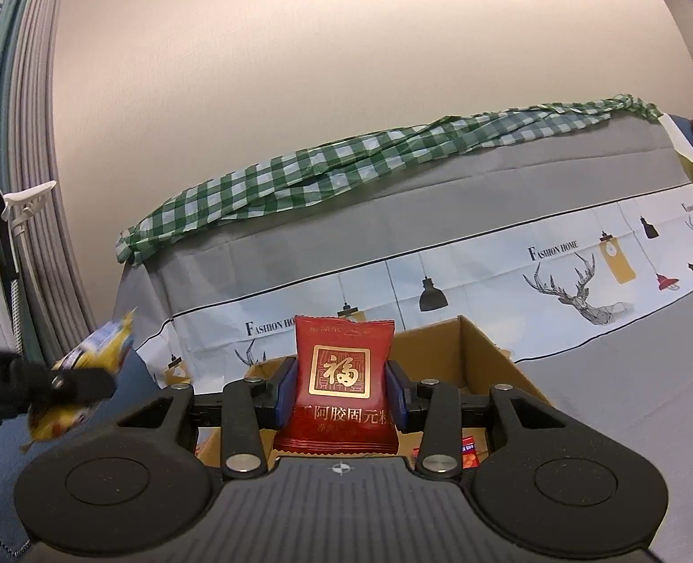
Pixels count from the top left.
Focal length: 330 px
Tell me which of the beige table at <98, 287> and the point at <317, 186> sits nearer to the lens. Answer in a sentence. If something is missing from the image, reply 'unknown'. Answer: unknown
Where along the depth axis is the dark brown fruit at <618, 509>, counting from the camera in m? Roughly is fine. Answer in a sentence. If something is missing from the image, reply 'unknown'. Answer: unknown
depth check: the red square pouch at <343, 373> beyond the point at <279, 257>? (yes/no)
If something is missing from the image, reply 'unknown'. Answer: no
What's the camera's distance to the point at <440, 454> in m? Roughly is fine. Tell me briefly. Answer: About 0.06 m.
